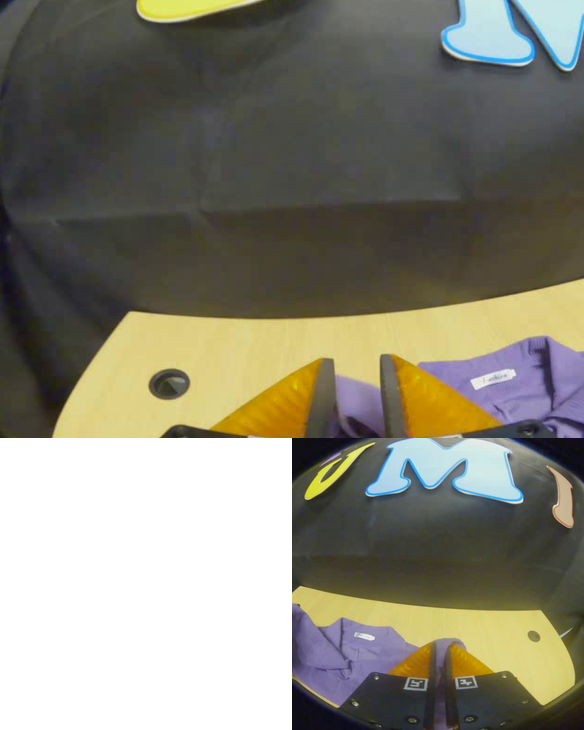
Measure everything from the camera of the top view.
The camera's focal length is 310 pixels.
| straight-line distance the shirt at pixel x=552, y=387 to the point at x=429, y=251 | 0.266 m |
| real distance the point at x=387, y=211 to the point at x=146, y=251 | 0.370 m |
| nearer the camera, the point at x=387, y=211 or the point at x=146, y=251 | the point at x=387, y=211 |
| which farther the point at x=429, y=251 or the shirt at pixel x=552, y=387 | the point at x=429, y=251 |
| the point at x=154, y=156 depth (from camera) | 0.387 m |
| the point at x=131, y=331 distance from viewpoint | 0.412 m |
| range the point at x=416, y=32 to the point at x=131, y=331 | 0.633 m |
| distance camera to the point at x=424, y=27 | 0.267 m |
